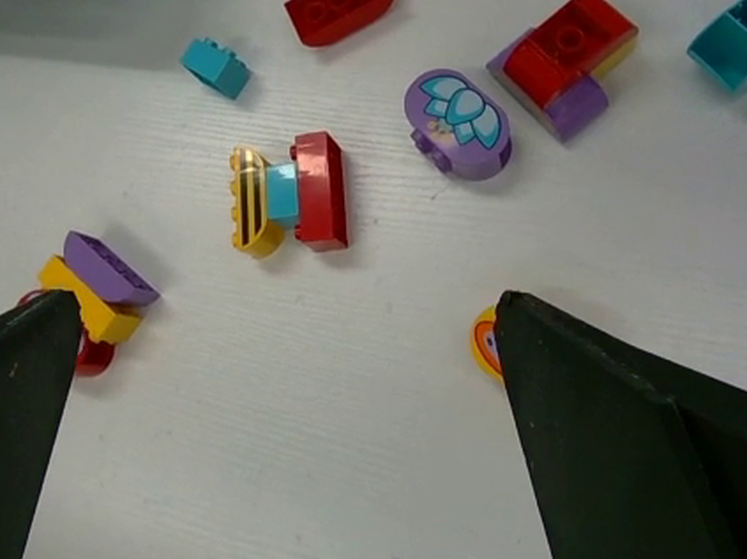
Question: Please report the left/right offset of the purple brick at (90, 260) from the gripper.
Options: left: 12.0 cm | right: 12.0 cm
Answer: left: 12.0 cm

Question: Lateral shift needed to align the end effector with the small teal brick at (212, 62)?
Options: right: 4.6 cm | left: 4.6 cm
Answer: left: 4.6 cm

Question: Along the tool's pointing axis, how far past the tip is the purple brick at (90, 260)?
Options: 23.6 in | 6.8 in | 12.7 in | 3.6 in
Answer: 6.8 in

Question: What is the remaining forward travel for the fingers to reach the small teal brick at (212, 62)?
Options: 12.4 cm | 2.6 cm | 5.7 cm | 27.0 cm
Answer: 27.0 cm

